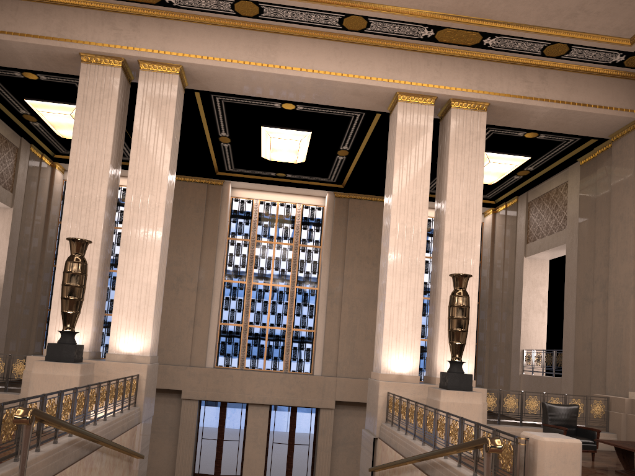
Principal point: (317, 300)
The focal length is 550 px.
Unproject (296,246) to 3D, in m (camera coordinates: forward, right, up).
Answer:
(17.28, -0.68, 1.72)

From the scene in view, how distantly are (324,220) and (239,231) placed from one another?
8.82 ft

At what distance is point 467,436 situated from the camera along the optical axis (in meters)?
5.80

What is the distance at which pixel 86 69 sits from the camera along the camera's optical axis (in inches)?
384

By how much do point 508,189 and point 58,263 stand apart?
12.2m

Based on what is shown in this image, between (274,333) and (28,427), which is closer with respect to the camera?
(28,427)

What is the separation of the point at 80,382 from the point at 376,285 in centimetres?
1050

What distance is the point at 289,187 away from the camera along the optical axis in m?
16.8

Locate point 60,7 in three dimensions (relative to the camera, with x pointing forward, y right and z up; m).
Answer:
(9.62, -4.52, 5.17)

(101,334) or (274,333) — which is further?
(274,333)

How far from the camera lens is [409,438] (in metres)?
7.80

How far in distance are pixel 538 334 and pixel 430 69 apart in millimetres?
8258

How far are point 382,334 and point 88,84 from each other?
6900 millimetres

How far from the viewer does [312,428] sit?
16.4m

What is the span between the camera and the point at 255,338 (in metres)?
16.9

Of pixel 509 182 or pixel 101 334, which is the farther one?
pixel 509 182

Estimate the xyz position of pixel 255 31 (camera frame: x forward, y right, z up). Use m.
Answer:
(9.94, -1.13, 4.89)

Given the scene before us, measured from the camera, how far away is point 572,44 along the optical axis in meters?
9.83

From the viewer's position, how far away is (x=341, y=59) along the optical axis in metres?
10.1

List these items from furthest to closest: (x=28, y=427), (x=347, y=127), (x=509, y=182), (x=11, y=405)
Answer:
(x=509, y=182) → (x=347, y=127) → (x=11, y=405) → (x=28, y=427)

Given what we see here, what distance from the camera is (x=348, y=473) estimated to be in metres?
16.5

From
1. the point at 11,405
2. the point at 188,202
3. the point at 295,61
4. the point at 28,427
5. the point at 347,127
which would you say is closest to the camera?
the point at 28,427

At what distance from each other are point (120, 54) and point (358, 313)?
9.69 meters
